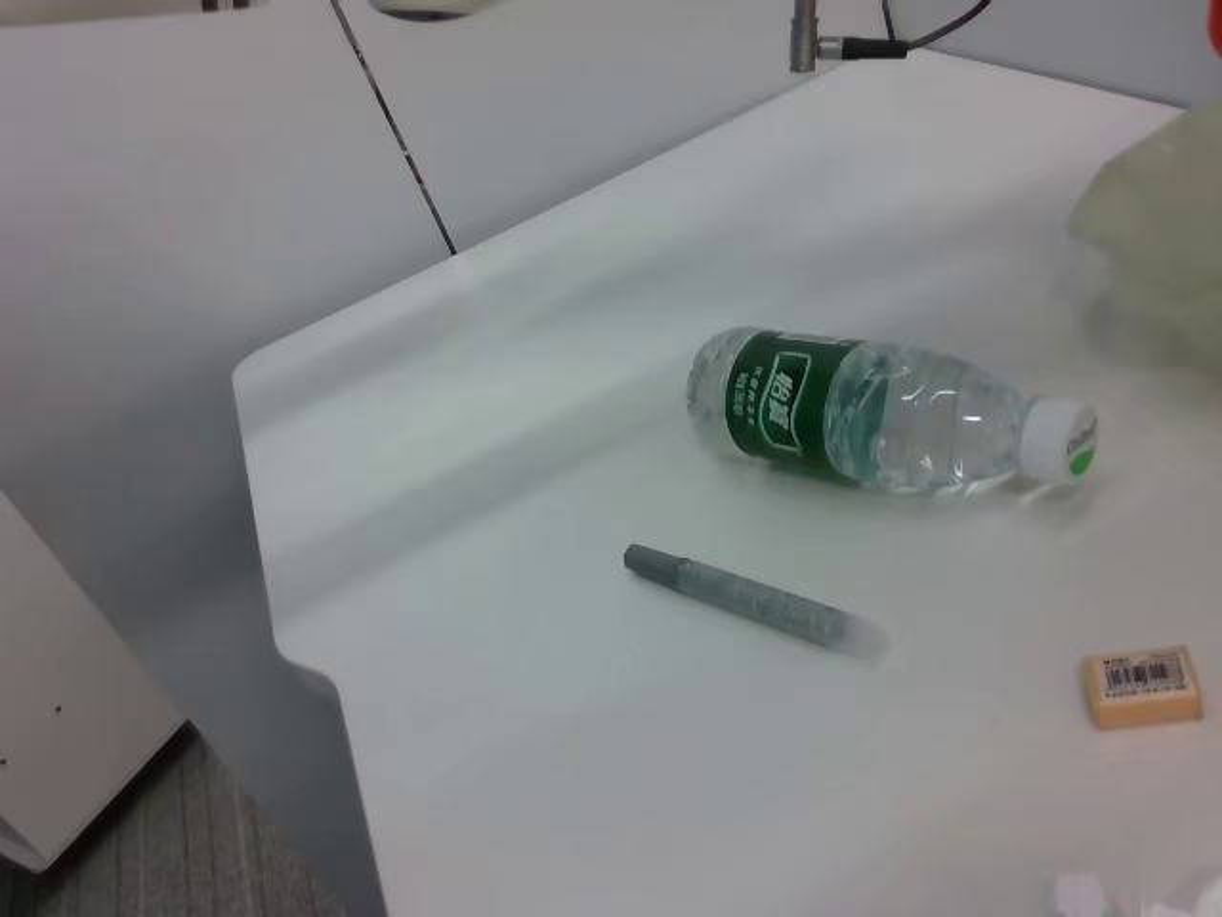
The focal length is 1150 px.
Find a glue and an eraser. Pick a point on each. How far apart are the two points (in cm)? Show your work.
Glue: at (755, 598), depth ≈ 45.9 cm
Eraser: at (1144, 684), depth ≈ 36.5 cm
Difference across the image ≈ 11.2 cm
Depth difference = 45.9 − 36.5 = 9.4 cm
Distance = √(difference across the image² + depth difference²) = √(11.2² + 9.4²) = 14.6 cm
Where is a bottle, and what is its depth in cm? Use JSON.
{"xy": [879, 411], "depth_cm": 46.6}
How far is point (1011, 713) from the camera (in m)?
0.387
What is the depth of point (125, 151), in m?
0.816
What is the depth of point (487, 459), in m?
0.638
